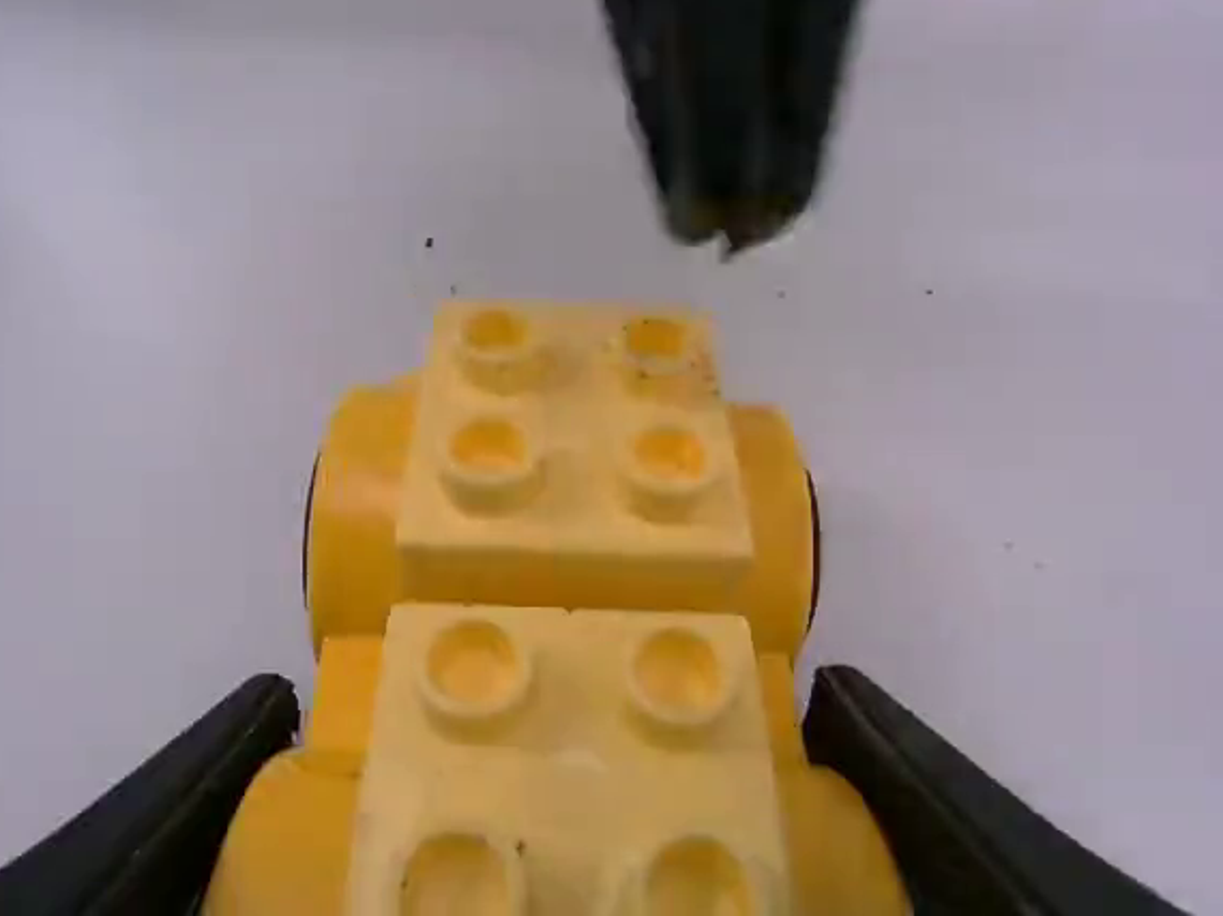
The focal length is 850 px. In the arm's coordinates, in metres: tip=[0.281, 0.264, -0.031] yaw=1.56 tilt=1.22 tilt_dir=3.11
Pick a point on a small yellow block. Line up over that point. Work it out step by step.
Small yellow block: at (569, 760)
Where the gripper would land: (562, 719)
Offset right in the image ≈ -0.001 m
Offset up in the image ≈ -0.016 m
Image right, in the arm's axes = (cos(yaw), sin(yaw)) = (cos(1.56), sin(1.56)) = (0.011, 1.000)
Image up, in the arm's axes = (-sin(yaw), cos(yaw)) = (-1.000, 0.011)
Move = offset right × image right + offset up × image up = -0.001 × (0.011, 1.000) + (-0.016) × (-1.000, 0.011) = (0.016, -0.001) m
Goal = tip + move = (0.281, 0.264) + (0.016, -0.001) = (0.297, 0.263) m
Length of the move = √(0.016² + (-0.001)²) = 0.016 m
Lined up before moving (within 0.02 m)? 0.016 < 0.02, so yes
